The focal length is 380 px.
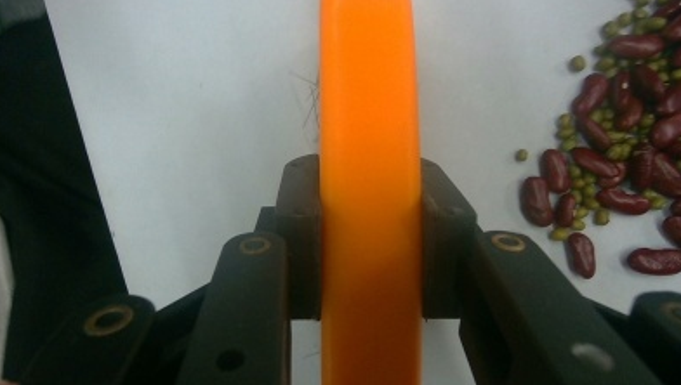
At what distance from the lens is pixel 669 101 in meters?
0.12

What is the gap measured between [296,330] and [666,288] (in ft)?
0.42

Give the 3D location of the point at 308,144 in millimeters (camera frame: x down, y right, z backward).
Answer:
(-19, -13, -154)

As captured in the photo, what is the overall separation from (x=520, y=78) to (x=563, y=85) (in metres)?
0.01

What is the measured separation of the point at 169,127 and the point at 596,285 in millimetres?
179

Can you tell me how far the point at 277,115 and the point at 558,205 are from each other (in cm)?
11.1

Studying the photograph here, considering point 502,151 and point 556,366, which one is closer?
point 556,366

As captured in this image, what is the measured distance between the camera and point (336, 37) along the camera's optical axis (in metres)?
0.07

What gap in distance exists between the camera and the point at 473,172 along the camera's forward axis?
0.14 metres

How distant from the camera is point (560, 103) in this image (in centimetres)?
13.4

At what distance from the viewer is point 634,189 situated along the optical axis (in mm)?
127

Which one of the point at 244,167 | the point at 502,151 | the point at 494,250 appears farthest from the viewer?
the point at 244,167

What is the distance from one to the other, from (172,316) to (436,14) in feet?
0.45

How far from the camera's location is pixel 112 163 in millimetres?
174

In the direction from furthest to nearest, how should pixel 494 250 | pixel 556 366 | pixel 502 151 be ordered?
pixel 502 151, pixel 494 250, pixel 556 366

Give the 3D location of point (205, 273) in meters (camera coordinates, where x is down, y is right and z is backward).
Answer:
(0.035, -0.058, -0.160)

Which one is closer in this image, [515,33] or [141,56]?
[515,33]

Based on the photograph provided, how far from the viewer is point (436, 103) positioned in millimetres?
143

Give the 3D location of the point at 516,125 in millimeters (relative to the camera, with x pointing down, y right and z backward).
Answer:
(-24, 63, -136)

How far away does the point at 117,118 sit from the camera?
17.4 centimetres

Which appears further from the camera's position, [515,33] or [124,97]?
[124,97]

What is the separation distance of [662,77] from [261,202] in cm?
14.8

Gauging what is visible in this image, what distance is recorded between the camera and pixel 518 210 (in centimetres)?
13.5
